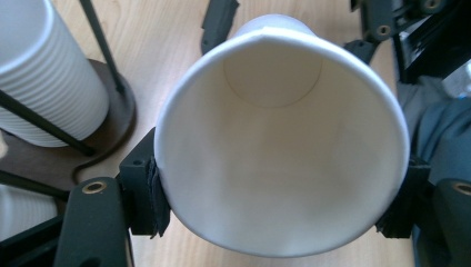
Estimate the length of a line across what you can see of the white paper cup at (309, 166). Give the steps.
Real size ~ 6.6 cm
Edge pixels: (178, 83), (382, 213)
Size in pixels = sqrt((382 - 178)**2 + (213 - 83)**2) = 242 px
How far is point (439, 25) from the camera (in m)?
0.346
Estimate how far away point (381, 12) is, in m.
0.124
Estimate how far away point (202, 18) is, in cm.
28.6
